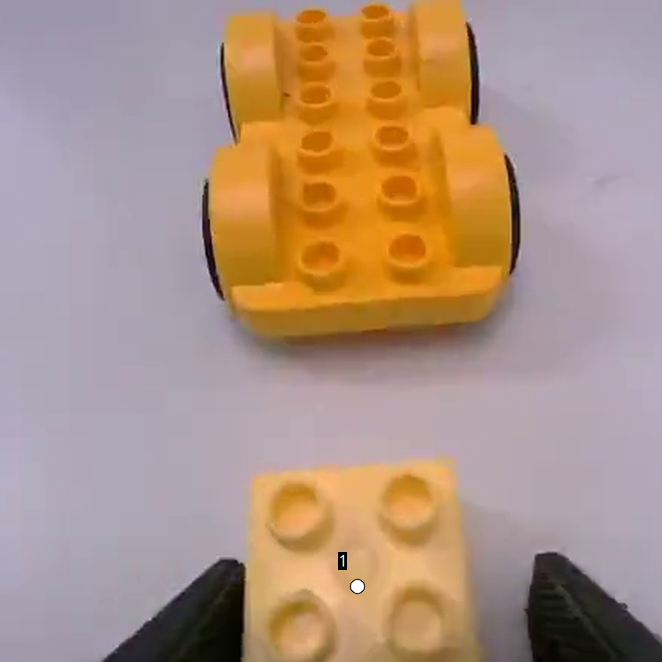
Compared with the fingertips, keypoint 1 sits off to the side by 0.2 inches left.
